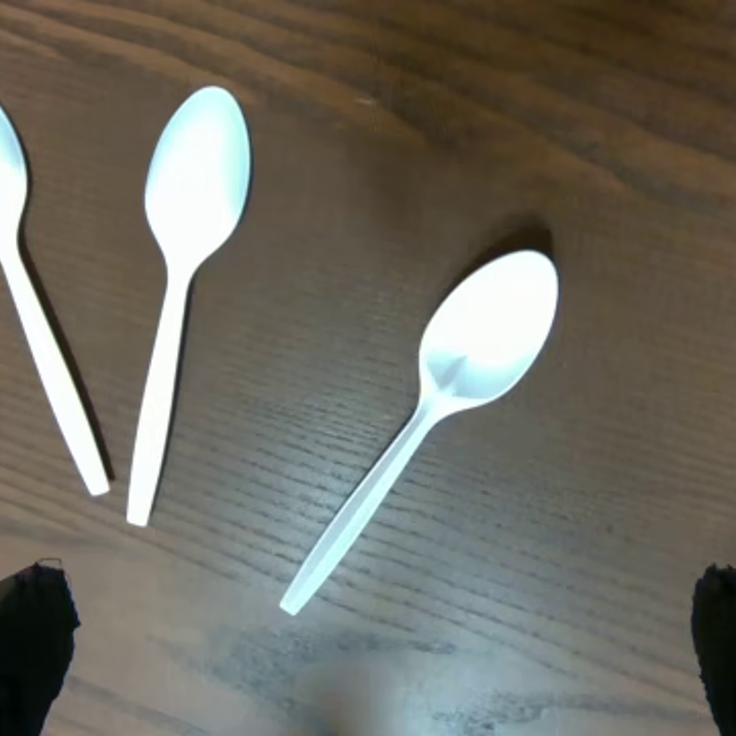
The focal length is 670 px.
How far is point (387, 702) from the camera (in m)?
0.268
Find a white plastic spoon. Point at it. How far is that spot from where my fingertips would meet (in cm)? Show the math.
Where the fingertips would meet: at (369, 604), depth ~ 9.5 cm
White plastic spoon: at (489, 326), depth ~ 22.8 cm
Ahead = object depth - fingertip depth = 22.8 - 9.5 = 13.3 cm
Right of the fingertips ~ 4.0 cm
Down from the fingertips ~ -4.9 cm
Straight-line distance = sqrt(ahead**2 + right**2 + down**2) = sqrt(13.3**2 + 4.0**2 + (-4.9)**2) = 14.7 cm
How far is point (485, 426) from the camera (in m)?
0.246
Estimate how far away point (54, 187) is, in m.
0.249
